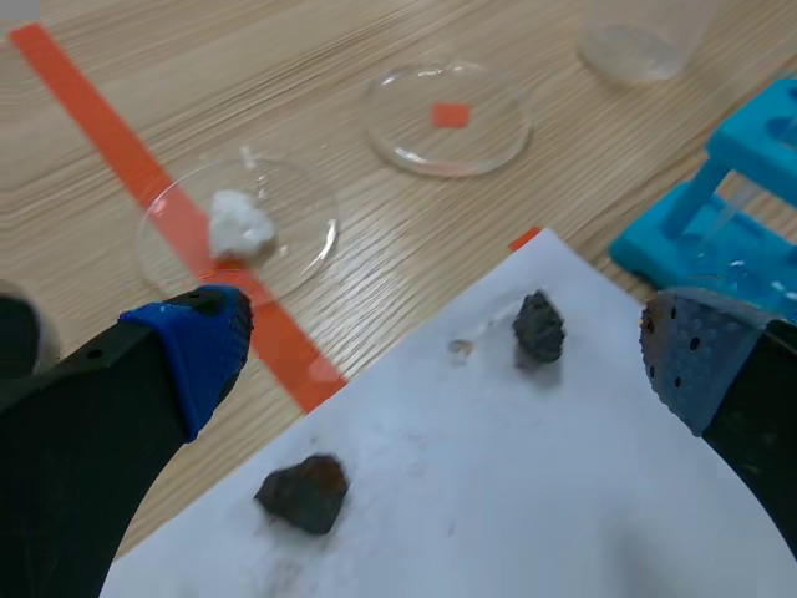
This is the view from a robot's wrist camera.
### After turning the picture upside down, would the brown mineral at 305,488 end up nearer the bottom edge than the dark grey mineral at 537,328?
no

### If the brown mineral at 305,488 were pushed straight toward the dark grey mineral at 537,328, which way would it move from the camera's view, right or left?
right

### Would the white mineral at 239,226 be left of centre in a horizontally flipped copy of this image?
no

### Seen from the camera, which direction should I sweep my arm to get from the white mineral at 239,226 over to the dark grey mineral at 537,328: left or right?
right

